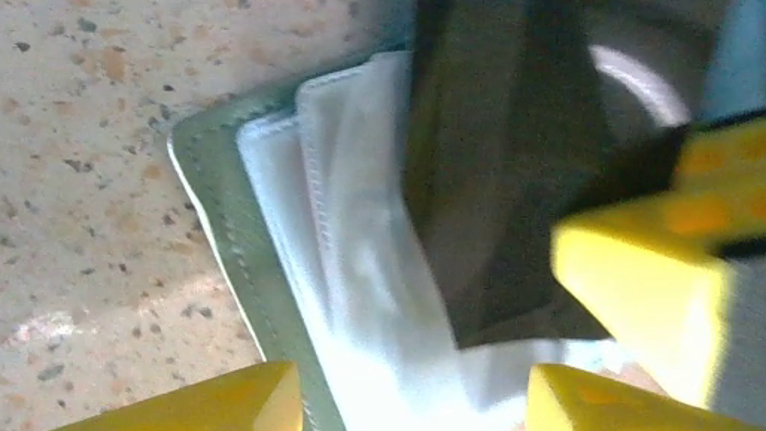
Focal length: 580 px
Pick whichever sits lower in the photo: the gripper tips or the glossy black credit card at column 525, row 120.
In the photo, the gripper tips appear lower than the glossy black credit card at column 525, row 120.
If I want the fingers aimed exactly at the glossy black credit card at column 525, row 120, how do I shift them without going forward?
Shift it 2.0 cm right and 3.3 cm up.
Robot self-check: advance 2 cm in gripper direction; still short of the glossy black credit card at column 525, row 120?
yes
